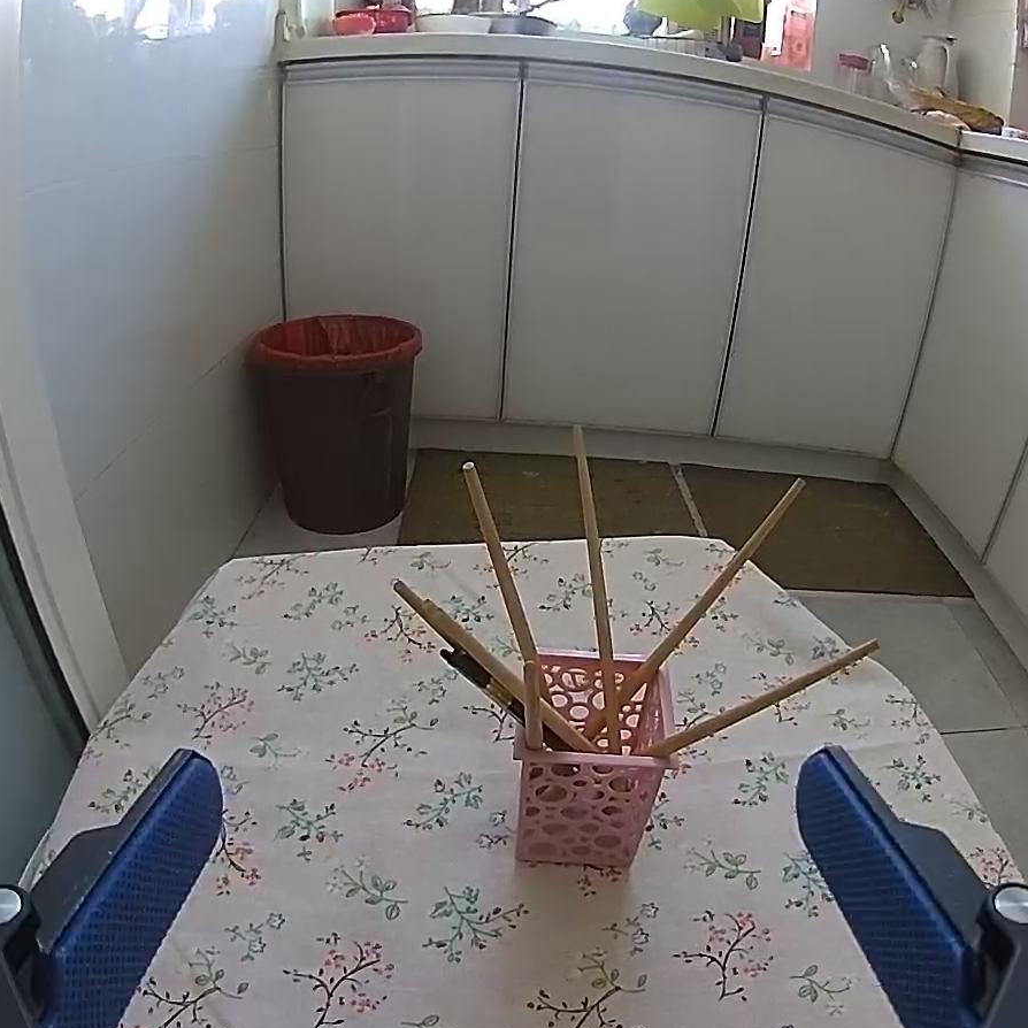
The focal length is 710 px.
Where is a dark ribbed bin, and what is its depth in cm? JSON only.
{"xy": [330, 377], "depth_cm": 94.2}
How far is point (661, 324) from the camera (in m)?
1.183
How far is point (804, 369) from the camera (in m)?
1.220
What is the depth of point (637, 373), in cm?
123.9
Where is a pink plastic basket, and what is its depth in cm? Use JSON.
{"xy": [585, 807], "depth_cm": 33.8}
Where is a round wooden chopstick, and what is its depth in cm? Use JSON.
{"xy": [605, 652], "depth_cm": 36.6}
